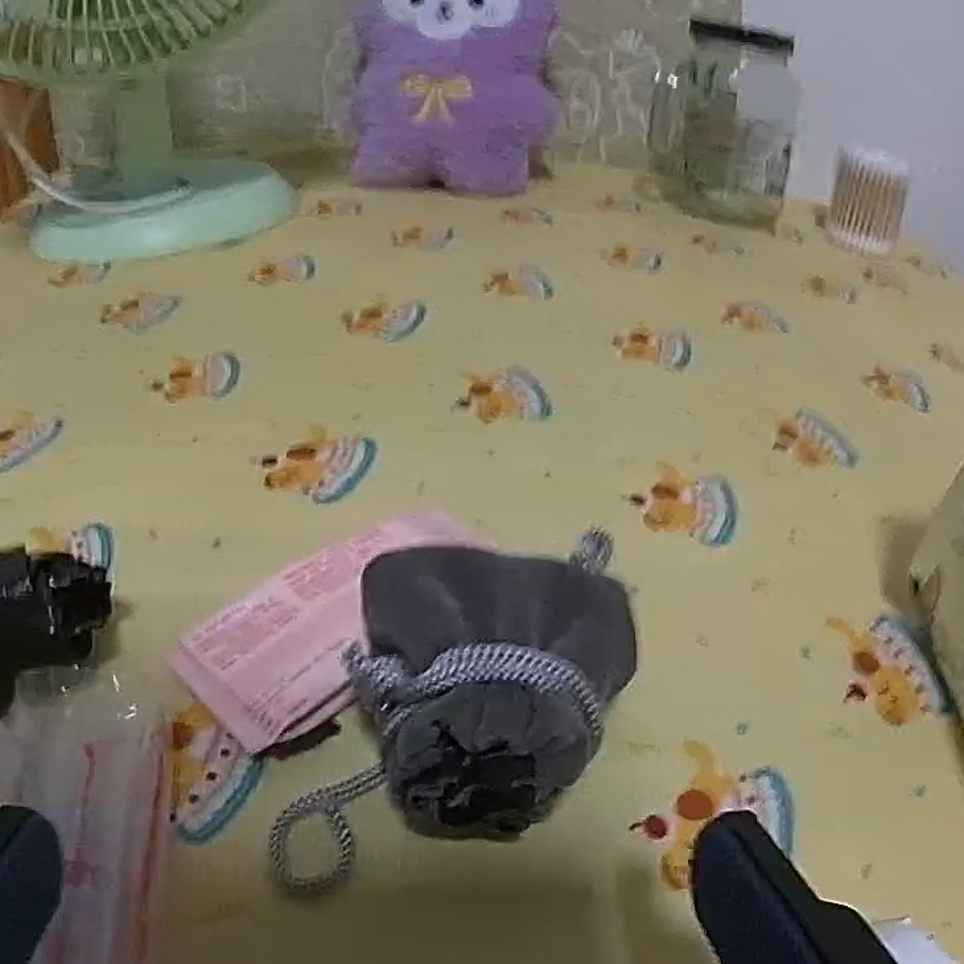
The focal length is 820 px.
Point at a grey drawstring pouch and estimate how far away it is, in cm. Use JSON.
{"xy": [489, 692], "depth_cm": 14.1}
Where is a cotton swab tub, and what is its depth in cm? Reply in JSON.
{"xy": [872, 197], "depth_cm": 43.5}
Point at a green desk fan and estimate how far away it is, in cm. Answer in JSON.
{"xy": [106, 19], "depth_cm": 30.1}
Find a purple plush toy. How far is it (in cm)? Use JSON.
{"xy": [449, 71], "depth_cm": 44.2}
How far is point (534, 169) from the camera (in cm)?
54.1
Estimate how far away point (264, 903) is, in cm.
15.1
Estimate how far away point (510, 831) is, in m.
0.149
